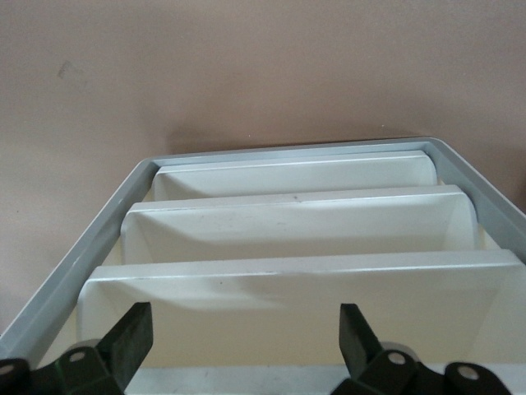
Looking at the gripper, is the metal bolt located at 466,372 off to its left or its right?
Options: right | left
right
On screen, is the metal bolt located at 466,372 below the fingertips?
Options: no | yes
yes
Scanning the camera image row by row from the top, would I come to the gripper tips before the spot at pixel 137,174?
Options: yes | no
no
